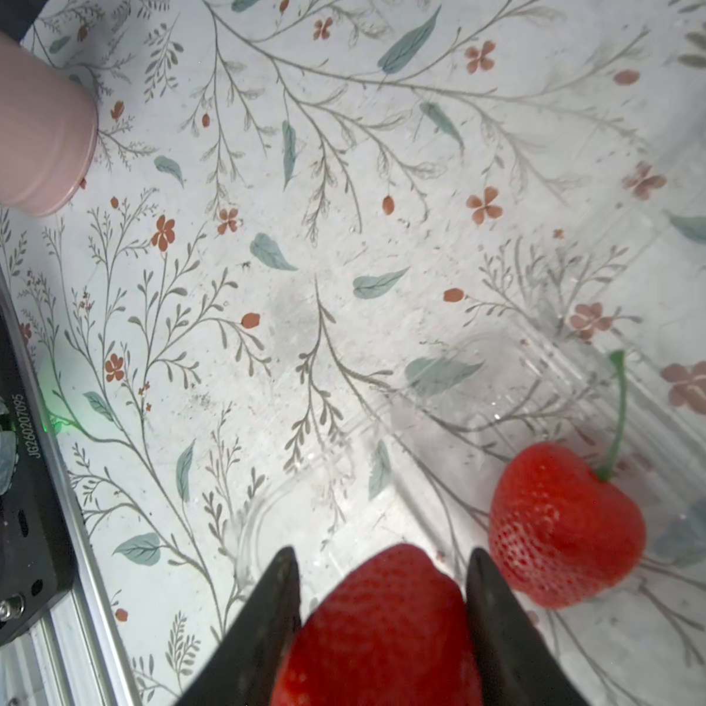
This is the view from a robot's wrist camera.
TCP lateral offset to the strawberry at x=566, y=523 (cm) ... right 5.1
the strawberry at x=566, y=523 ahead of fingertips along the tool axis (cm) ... 1.8
